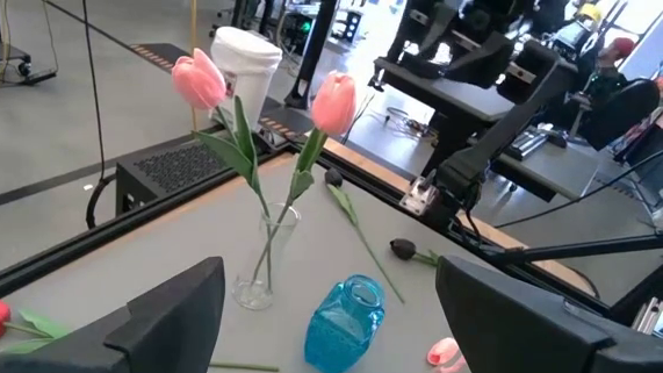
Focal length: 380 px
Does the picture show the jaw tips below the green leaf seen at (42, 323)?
No.

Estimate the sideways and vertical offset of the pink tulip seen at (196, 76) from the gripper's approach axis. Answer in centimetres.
8.3 cm to the left, 5.6 cm up.

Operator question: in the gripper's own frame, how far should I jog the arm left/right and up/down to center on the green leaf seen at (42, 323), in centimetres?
27.0 cm to the left, 18.2 cm down.

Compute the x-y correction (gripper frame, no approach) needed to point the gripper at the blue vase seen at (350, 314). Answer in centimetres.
4.7 cm to the right, 17.7 cm down.

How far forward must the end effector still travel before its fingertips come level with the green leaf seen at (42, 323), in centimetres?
22.4 cm.

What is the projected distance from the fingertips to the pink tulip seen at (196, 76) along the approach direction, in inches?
7.8 in.

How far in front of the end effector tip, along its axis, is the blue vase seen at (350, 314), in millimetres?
236 mm.

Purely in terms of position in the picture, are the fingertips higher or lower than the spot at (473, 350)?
Higher.

